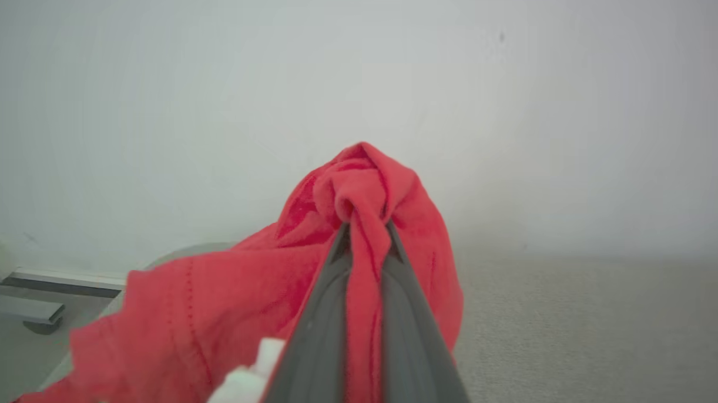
<question>Tell which is farther away: the surface at <68, 181> or the surface at <386, 24>.</question>
<answer>surface at <68, 181></answer>
<question>Find the depth of the surface at <577, 67>. Use mm. No need to be exact.</question>
<answer>378</answer>
<question>Taking 300 millimeters as the threshold, is the surface at <449, 169> beyond it from the camera?</question>
<answer>yes</answer>
<question>What distance is the surface at <547, 65> from the camera at? Use mm. No need to be exact.</question>
<answer>379</answer>
<question>What's the depth of the surface at <138, 6> in this frame? Use mm. No need to be exact.</question>
<answer>360</answer>
<question>i need the depth for the surface at <200, 87>
Use mm. No need to be exact.</question>
<answer>409</answer>
<question>What's the straight distance from the surface at <547, 65> over to the surface at <386, 24>? Use mm. No need to be exact.</question>
<answer>224</answer>
